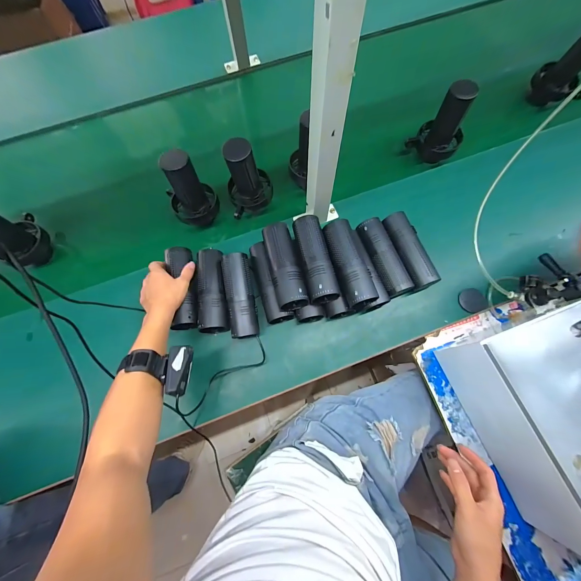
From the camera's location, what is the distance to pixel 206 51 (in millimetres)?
1334

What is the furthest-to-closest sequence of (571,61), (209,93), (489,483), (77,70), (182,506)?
(209,93)
(77,70)
(182,506)
(571,61)
(489,483)

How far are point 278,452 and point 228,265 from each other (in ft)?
1.121

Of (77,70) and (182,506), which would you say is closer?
(182,506)

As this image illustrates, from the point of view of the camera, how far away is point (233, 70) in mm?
783

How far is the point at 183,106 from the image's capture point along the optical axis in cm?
168.0

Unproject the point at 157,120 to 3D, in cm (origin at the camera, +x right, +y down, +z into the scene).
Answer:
(-88.3, -112.5, 178.3)

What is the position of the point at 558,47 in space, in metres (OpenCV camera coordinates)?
(0.751, -0.682, 0.754)

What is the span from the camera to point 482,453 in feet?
1.595

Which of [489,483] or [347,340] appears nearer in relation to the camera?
[489,483]

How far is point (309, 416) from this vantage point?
51.3cm

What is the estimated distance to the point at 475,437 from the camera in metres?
0.491

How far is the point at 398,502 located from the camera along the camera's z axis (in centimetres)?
44.7

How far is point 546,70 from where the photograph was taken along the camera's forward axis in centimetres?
68.3

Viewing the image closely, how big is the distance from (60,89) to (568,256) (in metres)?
1.806

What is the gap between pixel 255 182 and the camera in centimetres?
55.1

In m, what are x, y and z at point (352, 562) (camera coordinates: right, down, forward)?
(0.070, 0.307, 0.303)

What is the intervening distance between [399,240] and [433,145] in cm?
26.9

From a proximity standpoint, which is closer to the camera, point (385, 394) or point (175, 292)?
point (175, 292)

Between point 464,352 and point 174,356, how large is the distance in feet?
1.676

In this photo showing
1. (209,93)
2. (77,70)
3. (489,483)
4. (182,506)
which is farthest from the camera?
(209,93)

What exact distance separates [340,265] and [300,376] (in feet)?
0.765

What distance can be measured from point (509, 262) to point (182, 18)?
1665 millimetres
